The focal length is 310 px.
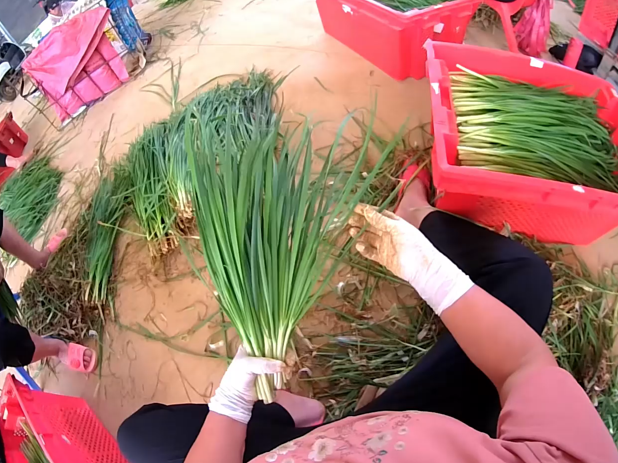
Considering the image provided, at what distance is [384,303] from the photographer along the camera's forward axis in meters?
0.711

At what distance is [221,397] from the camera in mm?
391

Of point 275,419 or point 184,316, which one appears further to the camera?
point 184,316

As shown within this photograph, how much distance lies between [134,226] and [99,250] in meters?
0.159

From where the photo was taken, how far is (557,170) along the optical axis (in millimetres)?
502

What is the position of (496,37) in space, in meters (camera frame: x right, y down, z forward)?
(0.911, -0.922, 1.041)

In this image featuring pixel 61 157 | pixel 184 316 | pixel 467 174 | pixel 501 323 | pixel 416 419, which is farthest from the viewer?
pixel 61 157

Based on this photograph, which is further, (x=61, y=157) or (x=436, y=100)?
(x=61, y=157)

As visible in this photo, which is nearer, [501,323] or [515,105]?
[501,323]

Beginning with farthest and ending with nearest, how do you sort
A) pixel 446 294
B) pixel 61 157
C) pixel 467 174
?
pixel 61 157
pixel 467 174
pixel 446 294

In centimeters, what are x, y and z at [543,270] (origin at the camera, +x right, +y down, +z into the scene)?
(37.2, 6.4, 37.8)

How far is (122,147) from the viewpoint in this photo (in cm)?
113.6

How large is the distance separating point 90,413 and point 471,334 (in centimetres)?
108.3

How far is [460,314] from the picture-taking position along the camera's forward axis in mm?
356

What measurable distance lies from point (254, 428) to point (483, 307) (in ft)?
2.147

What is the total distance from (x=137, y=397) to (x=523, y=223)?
1169 mm

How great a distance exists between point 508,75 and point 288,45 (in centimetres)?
94.9

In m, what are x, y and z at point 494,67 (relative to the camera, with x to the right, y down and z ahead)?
(0.491, -0.428, 0.611)

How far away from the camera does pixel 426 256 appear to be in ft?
1.267

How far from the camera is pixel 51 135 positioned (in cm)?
138.9

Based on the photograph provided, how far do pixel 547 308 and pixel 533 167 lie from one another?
0.320m

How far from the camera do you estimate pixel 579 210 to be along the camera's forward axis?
0.482 metres

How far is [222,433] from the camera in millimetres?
347
